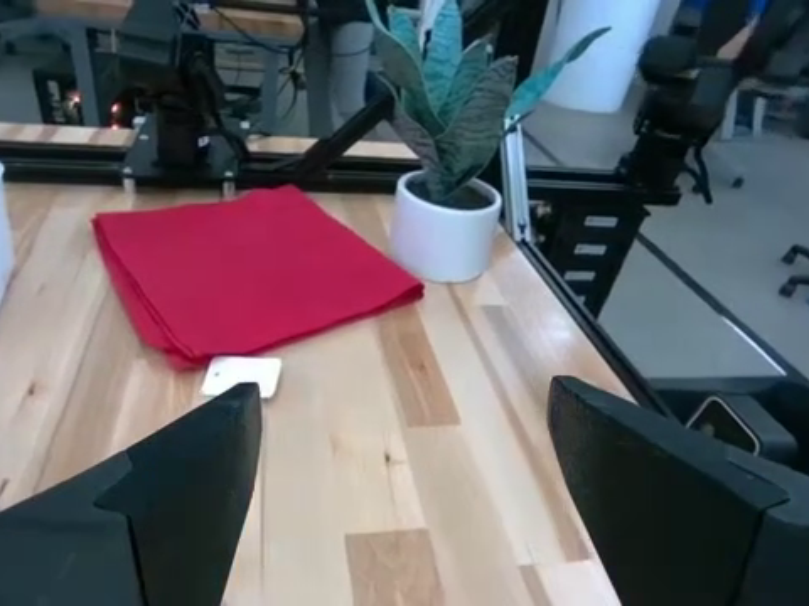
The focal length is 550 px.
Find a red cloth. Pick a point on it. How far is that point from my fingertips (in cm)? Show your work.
Where the fingertips would meet: at (403, 403), depth ≈ 11.0 cm
Red cloth: at (240, 275), depth ≈ 46.7 cm
Ahead = object depth − fingertip depth = 46.7 − 11.0 = 35.7 cm
Right of the fingertips ≈ -10.6 cm
Down from the fingertips ≈ -4.7 cm
Straight-line distance = √(ahead² + right² + down²) = √(35.7² + (-10.6)² + (-4.7)²) = 37.5 cm
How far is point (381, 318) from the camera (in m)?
0.454
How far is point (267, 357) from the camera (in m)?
0.390
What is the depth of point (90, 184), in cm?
60.1
